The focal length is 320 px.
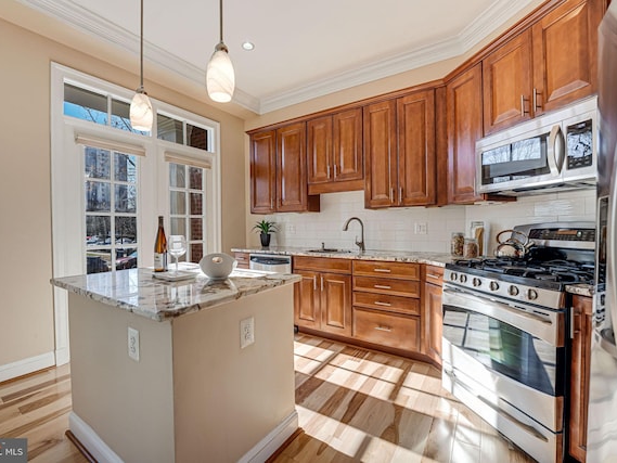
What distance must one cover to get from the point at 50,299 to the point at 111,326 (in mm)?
1639

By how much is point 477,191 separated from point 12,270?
356cm

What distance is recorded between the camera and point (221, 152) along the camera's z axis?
4.09m

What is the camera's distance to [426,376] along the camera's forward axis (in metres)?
2.46

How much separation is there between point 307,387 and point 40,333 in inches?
85.4

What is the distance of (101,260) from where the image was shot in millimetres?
2881

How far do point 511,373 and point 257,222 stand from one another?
3369mm

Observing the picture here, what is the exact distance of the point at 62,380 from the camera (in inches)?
93.1

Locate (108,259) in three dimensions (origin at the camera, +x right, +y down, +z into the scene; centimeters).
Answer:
(-189, 27, 294)

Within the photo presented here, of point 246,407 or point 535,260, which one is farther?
point 535,260

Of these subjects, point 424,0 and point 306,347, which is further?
point 306,347

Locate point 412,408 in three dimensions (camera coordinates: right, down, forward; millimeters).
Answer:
(667, 1135, 2048)

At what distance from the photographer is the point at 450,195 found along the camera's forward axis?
275 centimetres

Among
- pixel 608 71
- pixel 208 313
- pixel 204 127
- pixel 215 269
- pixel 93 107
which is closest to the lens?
pixel 608 71

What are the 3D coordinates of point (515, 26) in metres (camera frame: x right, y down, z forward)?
(1.34, -1.33, 2.09)

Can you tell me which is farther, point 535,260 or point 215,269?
point 535,260

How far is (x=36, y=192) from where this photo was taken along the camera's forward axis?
242 cm

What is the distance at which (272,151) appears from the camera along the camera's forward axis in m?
3.93

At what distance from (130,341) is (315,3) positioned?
2.55 meters

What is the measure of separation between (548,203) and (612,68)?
2081mm

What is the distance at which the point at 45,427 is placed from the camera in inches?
70.5

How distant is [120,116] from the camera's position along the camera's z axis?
3.01m

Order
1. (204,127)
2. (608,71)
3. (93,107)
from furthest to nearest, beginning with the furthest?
(204,127)
(93,107)
(608,71)
